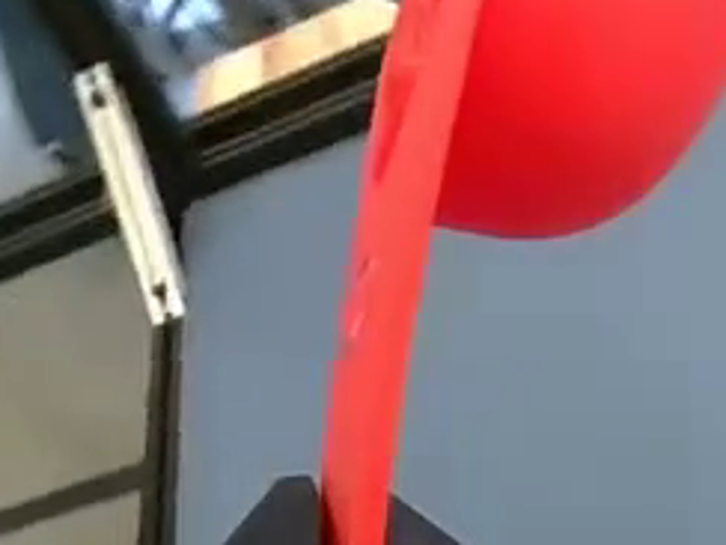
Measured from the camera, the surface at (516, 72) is 105 mm away.
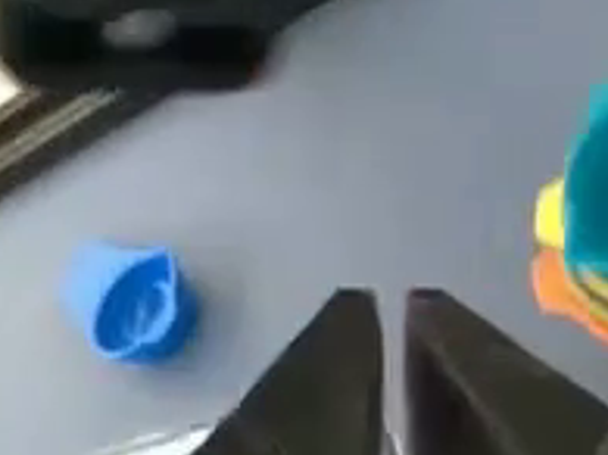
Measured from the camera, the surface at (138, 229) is 532 mm away.
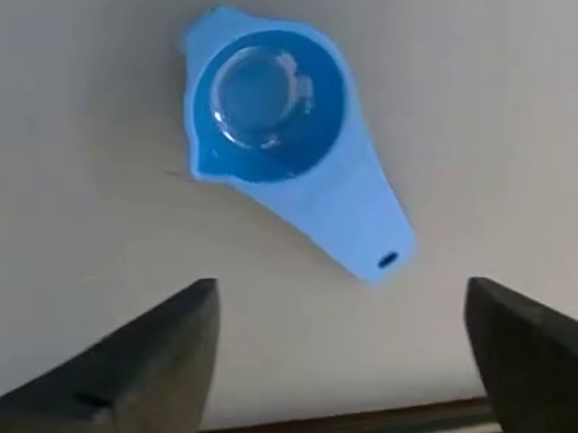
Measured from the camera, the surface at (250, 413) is 257 mm away.
